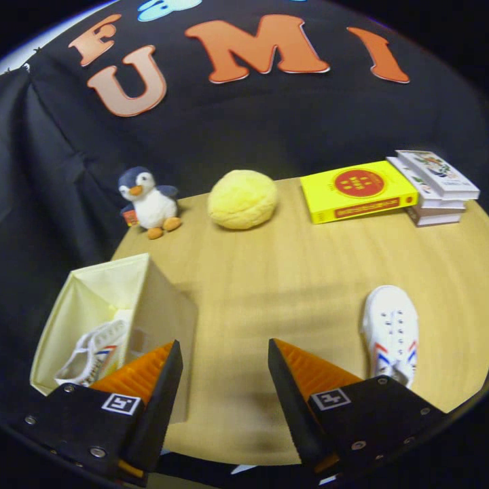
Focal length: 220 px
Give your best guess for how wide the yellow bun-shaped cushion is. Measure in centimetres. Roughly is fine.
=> 15 cm
